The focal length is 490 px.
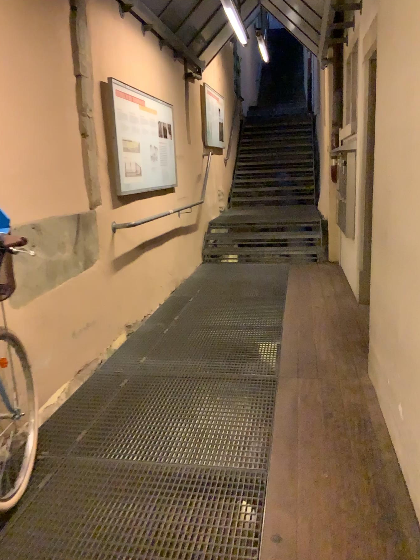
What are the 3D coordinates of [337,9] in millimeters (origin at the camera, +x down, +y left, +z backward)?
(-2367, -1114, -4278)

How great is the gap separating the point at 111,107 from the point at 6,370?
2.52 m

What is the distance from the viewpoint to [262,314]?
4367 millimetres

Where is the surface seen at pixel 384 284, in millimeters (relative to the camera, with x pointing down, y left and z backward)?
(19, -820, -2340)

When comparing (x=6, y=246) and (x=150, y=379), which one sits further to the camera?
(x=150, y=379)

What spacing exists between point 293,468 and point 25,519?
3.60ft

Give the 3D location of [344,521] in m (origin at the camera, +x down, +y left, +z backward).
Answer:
(0.88, -0.49, -1.83)

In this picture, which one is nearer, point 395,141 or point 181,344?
point 395,141

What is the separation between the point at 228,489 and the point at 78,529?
598 mm

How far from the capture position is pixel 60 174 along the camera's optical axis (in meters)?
3.19

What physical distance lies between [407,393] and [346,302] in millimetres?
2611

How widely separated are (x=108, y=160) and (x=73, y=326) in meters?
1.40

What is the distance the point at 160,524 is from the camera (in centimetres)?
185

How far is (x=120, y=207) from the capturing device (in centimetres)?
409

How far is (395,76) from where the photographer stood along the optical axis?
6.58ft

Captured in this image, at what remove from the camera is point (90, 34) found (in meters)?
3.54

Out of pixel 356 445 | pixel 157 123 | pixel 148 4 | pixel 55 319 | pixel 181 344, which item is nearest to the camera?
pixel 356 445

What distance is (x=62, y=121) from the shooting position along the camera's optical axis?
10.6 ft

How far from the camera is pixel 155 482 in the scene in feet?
6.91

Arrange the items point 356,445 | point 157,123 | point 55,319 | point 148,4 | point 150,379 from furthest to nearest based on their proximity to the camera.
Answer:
point 157,123 > point 148,4 > point 150,379 > point 55,319 > point 356,445

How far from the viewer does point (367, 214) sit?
4561mm

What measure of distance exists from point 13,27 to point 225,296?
3.07m

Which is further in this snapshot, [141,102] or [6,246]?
[141,102]
